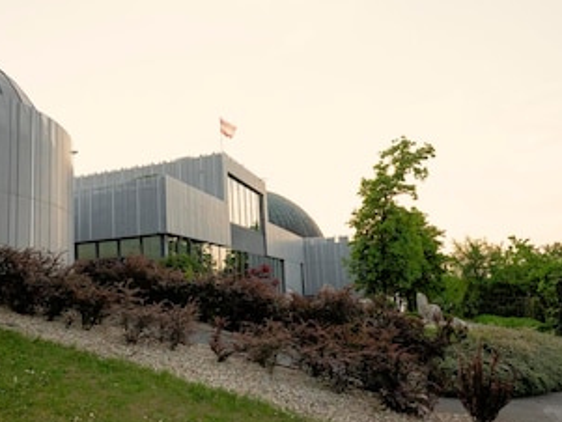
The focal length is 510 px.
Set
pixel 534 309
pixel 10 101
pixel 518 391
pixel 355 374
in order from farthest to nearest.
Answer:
1. pixel 534 309
2. pixel 10 101
3. pixel 518 391
4. pixel 355 374

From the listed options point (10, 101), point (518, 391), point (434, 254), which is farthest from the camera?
point (434, 254)

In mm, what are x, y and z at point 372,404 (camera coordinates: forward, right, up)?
(9721, 1661, -3640)

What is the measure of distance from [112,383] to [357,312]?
24.0ft

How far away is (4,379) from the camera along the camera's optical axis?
7394 millimetres

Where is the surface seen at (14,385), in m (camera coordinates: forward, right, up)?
(7.18, -4.00, -2.60)

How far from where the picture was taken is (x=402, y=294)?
24091 millimetres

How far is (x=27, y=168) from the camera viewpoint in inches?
677

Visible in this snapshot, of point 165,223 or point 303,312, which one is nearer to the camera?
point 303,312

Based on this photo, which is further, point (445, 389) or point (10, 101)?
point (10, 101)

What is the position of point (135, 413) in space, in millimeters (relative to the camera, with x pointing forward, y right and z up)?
(6976, -2082, -2868)

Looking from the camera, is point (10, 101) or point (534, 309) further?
point (534, 309)

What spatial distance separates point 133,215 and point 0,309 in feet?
48.4

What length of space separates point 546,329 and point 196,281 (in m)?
20.9

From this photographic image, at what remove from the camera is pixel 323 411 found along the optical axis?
8.85 meters

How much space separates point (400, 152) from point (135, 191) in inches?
554

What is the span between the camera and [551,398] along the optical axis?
12400 mm

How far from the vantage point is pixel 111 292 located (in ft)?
41.1

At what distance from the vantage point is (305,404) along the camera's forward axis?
29.8 ft

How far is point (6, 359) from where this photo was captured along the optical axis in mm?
8502

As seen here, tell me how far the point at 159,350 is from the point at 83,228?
20352mm

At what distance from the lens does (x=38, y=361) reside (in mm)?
8655

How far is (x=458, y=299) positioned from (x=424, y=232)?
988cm
